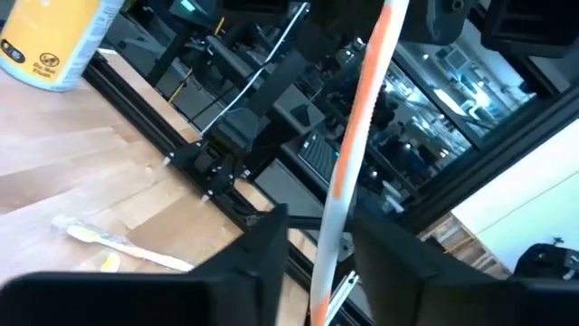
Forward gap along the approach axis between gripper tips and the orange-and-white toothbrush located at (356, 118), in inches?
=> approx. 0.4 in
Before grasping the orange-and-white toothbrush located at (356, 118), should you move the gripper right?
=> yep
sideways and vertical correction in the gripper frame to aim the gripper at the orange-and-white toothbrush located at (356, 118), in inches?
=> 0.5 in right, 1.4 in up
